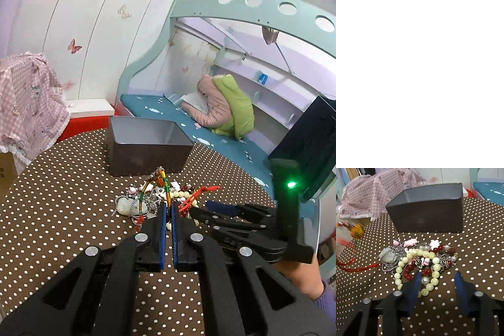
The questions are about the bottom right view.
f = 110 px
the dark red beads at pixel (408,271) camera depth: 0.157 metres
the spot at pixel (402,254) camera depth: 0.181 metres
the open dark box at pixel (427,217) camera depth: 0.178 metres
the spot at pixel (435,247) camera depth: 0.159 metres
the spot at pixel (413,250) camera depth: 0.157 metres
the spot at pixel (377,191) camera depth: 0.628 metres
